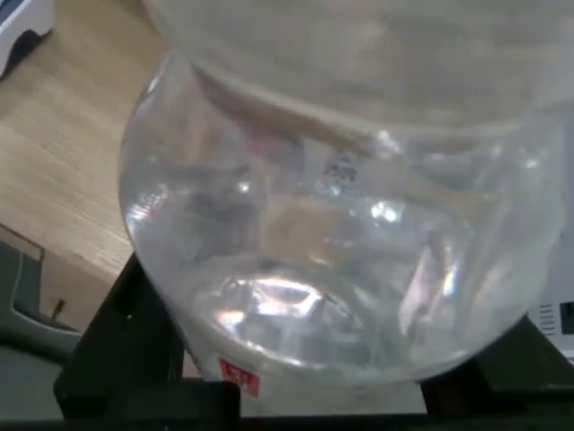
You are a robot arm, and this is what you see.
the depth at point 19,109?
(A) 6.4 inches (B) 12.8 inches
B
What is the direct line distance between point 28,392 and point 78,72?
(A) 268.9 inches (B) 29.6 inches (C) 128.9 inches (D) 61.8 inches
B
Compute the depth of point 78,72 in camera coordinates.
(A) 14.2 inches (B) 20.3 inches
A
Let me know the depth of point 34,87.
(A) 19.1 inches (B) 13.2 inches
B
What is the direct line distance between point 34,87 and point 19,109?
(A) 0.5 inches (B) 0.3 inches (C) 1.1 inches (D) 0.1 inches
C
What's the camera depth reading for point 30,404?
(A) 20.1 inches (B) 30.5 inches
B
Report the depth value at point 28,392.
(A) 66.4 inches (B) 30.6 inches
B
